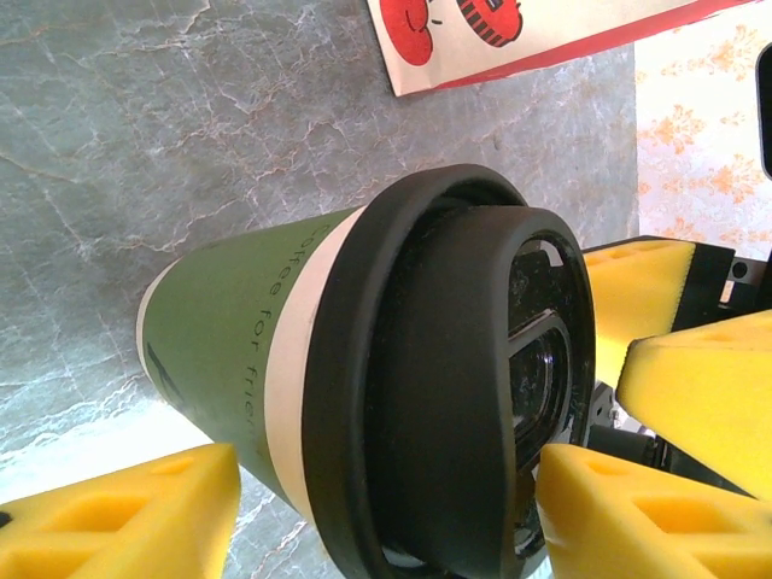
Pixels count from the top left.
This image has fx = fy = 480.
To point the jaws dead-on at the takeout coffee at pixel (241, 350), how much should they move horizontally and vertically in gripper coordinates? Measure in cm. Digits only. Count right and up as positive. (-2.8, 2.3)
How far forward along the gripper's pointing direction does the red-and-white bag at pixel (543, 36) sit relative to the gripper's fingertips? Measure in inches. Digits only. 5.7
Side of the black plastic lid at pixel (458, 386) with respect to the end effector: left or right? right
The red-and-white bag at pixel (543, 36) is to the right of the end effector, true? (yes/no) yes
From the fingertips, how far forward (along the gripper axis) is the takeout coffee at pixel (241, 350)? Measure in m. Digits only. 0.006
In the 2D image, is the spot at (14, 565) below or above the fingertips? below
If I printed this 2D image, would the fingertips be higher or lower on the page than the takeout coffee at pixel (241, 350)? lower
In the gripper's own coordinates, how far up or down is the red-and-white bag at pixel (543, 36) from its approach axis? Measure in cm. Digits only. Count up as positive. 8.1
